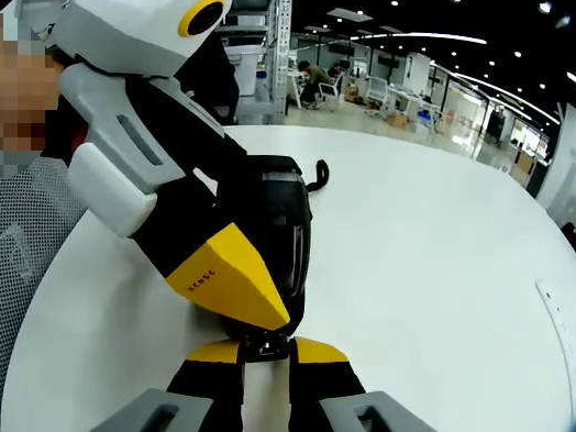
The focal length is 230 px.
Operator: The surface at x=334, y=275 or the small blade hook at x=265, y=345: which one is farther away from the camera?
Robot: The surface at x=334, y=275 is farther.
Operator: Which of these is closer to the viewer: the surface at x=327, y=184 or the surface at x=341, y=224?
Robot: The surface at x=341, y=224, I think.
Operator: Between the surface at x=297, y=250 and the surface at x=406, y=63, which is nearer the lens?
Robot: The surface at x=297, y=250, by the look of it.
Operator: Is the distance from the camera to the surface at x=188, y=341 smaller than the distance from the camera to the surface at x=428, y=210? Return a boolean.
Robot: True
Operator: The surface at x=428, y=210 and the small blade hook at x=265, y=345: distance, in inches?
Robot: About 10.1 inches, straight-line.
